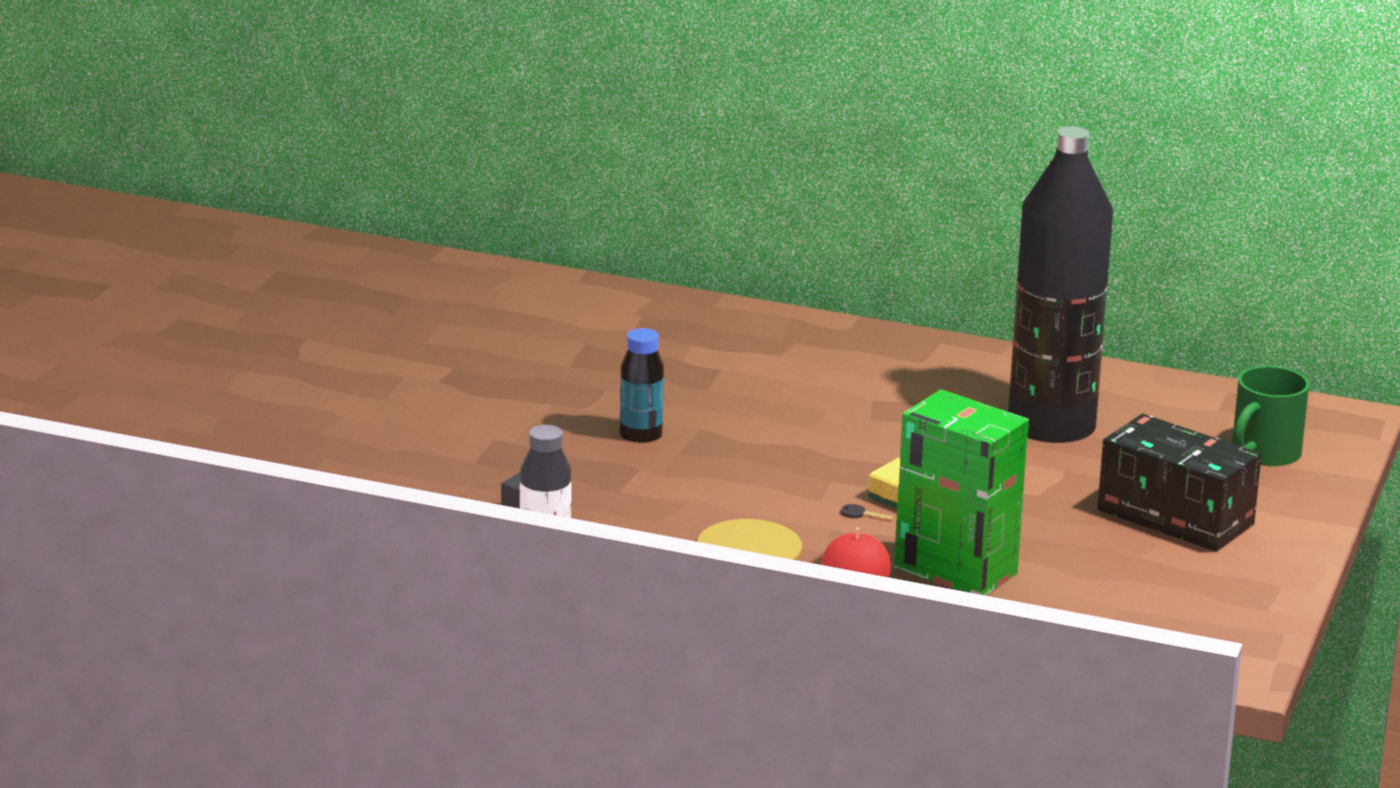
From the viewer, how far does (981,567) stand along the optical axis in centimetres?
343.5

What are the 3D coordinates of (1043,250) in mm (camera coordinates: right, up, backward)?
(330, 138, -3651)

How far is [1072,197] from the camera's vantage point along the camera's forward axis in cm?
363.3

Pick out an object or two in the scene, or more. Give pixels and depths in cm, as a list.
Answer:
- box [960,493]: 342.0 cm

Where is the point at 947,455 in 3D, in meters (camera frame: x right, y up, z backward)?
(0.222, -0.055, -3.413)

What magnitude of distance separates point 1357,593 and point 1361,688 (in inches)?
4.45

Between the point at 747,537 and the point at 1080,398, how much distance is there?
397mm

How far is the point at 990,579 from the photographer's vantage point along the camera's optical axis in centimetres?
345.3

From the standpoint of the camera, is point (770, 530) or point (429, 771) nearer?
point (429, 771)

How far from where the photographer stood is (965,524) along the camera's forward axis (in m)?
3.429

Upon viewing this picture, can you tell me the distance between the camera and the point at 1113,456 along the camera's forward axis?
11.734 ft

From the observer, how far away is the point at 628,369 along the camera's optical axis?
12.086 feet

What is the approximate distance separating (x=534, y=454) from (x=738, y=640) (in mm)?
507

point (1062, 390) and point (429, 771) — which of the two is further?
point (1062, 390)

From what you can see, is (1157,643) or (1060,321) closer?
(1157,643)

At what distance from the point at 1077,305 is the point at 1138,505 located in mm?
217

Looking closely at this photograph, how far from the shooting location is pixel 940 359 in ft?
12.788

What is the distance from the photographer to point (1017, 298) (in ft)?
12.155
